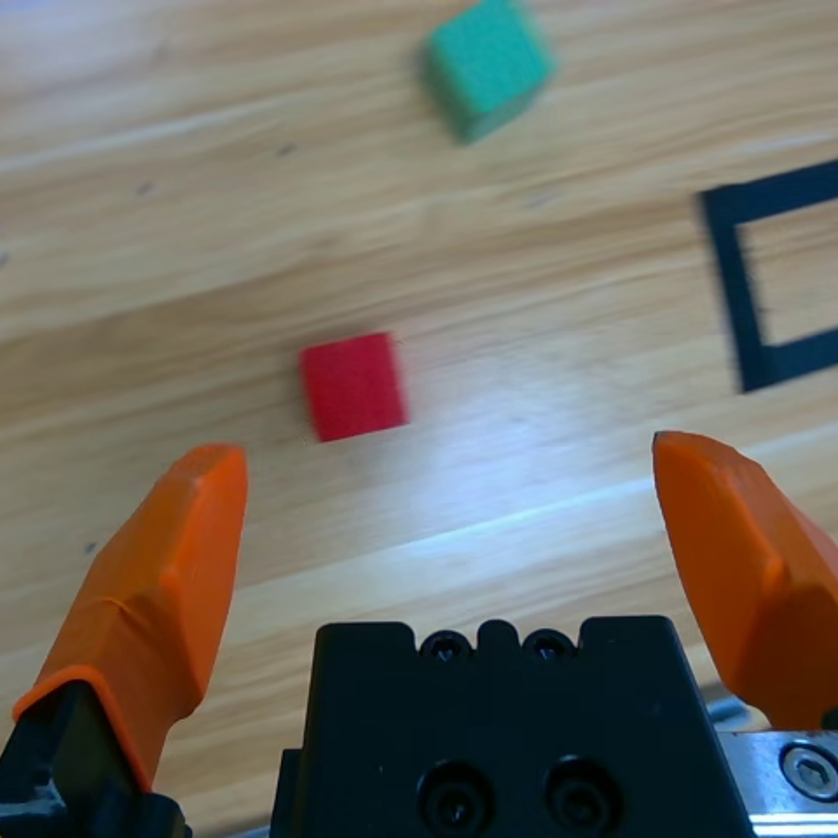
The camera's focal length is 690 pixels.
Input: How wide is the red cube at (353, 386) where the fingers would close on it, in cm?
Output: 4.0 cm
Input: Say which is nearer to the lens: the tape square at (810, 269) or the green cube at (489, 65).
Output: The green cube
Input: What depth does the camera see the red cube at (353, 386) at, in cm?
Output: 28.4 cm
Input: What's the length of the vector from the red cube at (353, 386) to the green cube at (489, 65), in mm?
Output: 145 mm
